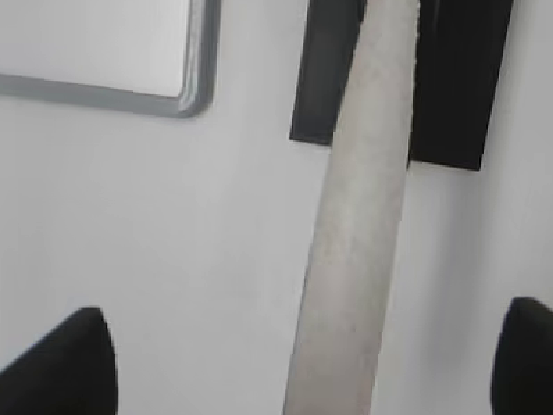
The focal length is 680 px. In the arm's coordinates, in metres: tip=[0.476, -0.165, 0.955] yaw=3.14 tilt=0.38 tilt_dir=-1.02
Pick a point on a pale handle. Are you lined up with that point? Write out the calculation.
Pale handle: pixel (345, 257)
Going straight down, the gripper lands at: (329, 324)
Offset right in the picture ≈ 0.003 m
Offset up in the picture ≈ 0.015 m
Picture right, in the arm's axes = (cos(yaw), sin(yaw)) = (cos(3.14), sin(3.14)) = (-1.000, 0.002)
Picture up, in the arm's axes = (-sin(yaw), cos(yaw)) = (-0.002, -1.000)
Move = offset right × picture right + offset up × picture up = 0.003 × (-1.000, 0.002) + 0.015 × (-0.002, -1.000) = (-0.003, -0.015) m
Goal = tip + move = (0.476, -0.165) + (-0.003, -0.015) = (0.473, -0.180) m
Length of the move = √((-0.003)² + (-0.015)²) = 0.015 m
Lined up (within 0.02 m)? 0.015 < 0.02, so yes
